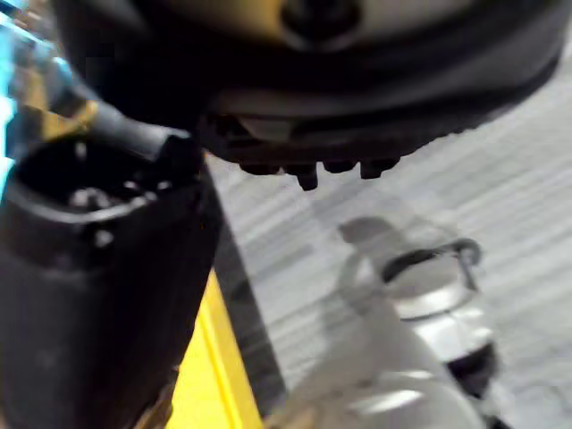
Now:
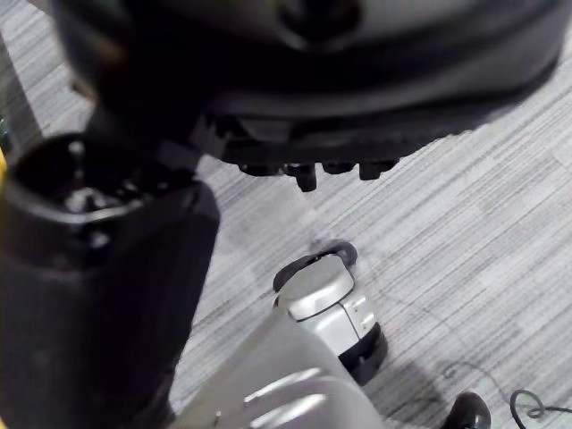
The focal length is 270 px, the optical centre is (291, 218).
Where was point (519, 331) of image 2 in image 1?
out of view
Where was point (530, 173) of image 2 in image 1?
out of view
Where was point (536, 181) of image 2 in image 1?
out of view
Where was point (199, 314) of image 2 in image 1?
[322, 308]
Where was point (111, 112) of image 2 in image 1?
moved
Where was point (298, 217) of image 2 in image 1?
[447, 228]
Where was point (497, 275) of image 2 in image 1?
out of view
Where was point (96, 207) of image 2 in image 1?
on the gripper
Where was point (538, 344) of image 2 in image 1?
out of view
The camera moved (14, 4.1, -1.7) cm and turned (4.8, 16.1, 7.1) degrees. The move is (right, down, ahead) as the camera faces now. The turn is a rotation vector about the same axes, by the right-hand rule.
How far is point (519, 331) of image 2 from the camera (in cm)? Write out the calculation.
Match in image 1: out of view, so can't triangulate
Estimated depth: about 53.6 cm
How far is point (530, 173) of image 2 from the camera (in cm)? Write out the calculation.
Match in image 1: out of view, so can't triangulate
Estimated depth: about 56.3 cm
